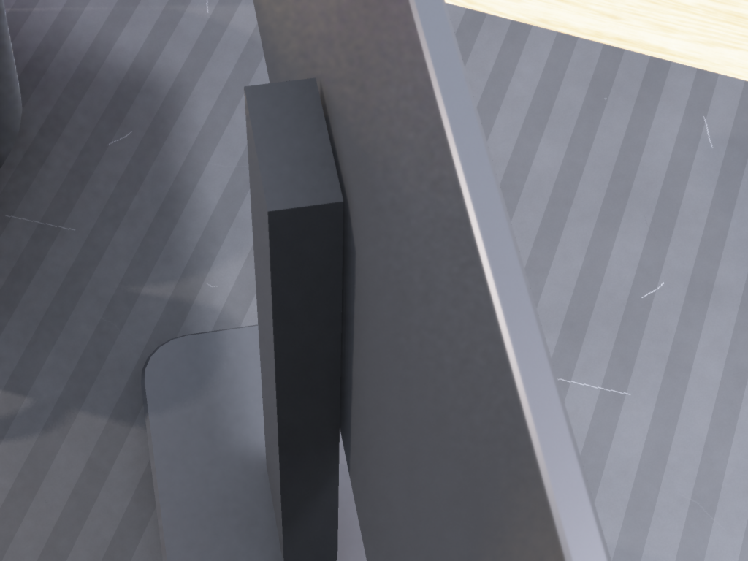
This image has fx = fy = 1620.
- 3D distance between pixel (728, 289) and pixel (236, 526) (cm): 29.2
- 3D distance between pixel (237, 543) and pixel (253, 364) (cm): 9.8
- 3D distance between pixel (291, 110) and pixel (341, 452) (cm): 27.1
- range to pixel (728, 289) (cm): 85.5
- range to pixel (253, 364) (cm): 80.9
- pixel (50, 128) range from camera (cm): 90.7
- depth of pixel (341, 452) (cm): 78.1
